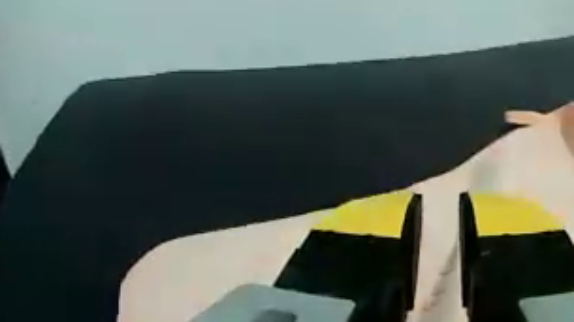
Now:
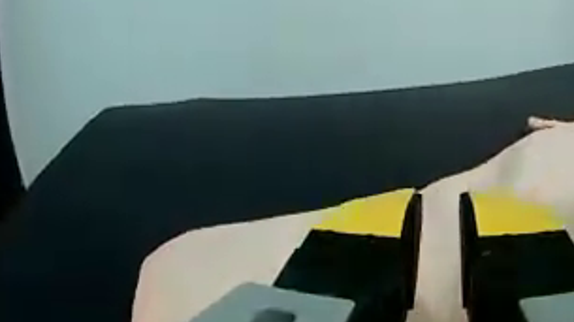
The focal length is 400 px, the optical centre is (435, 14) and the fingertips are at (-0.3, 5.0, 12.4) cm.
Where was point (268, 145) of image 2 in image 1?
[246, 133]
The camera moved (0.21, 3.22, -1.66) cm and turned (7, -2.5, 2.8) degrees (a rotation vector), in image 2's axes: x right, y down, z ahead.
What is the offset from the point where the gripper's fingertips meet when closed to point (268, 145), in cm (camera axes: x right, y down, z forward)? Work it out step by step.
In image 1: (246, 133)
Lens distortion: large, but it mostly cancels out here
Without the rotation = (246, 133) rotated by (-7, 2.5, -2.8) degrees = (266, 195)
Disparity in y = 195 - 145 = 50 px
Pixels from centre = 195 - 14 = 181 px
Depth = (focal length × move down - pixels from centre × move ahead) / disparity = (400 × 3.22 - 181 × (-1.66)) / 50 = (1288 - (-300.46)) / 50 = 1588.46 / 50 = 31.8 cm
Right of the camera ≈ -14.8 cm
Down from the camera ≈ 11.7 cm
Offset = (right, down, depth) - fingertips = (-14.8, 11.7, 31.8) - (-0.3, 5.0, 12.4) = (-14.5, 6.7, 19.4) cm
Between the fingers? no
